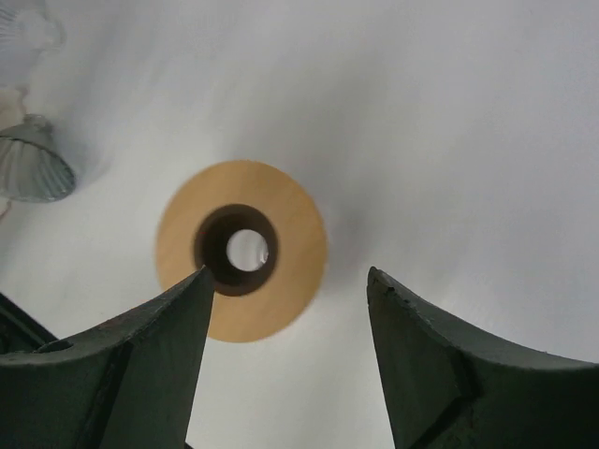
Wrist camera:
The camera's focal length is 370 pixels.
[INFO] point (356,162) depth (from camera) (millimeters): 371
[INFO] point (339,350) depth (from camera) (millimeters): 361
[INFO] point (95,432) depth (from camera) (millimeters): 63
